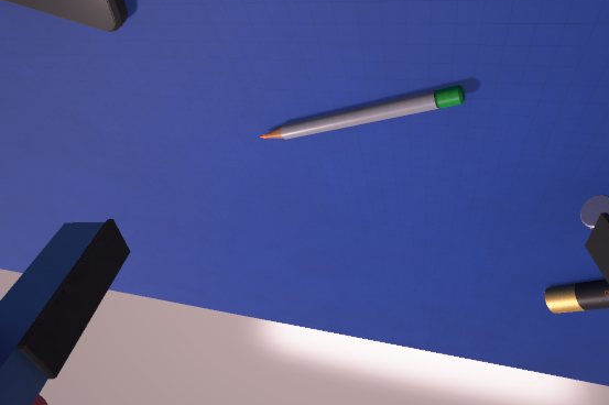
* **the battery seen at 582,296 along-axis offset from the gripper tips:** 9.7 centimetres
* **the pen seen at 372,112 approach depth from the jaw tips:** 8.7 centimetres
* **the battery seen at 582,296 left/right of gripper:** right
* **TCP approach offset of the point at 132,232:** 21.5 centimetres
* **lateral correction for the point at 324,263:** left
